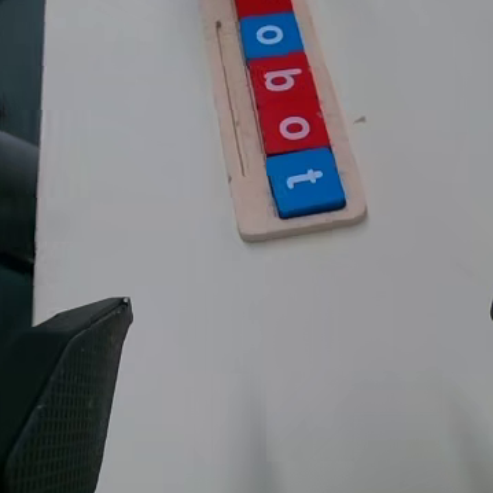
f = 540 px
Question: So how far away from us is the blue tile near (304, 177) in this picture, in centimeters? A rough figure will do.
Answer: 24 centimeters

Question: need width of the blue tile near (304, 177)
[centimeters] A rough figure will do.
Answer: 3 centimeters

